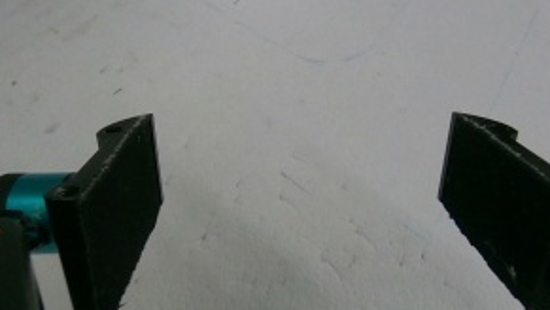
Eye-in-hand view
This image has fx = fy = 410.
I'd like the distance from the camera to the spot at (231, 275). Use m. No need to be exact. Close to 0.15 metres.
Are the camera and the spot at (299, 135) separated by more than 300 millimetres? No
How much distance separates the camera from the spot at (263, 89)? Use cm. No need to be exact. The depth is 20 centimetres.
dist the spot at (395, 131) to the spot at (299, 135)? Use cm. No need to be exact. About 5 centimetres.
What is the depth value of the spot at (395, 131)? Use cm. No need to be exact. The depth is 20 centimetres.
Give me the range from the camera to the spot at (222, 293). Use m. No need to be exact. Estimated at 0.14 metres.
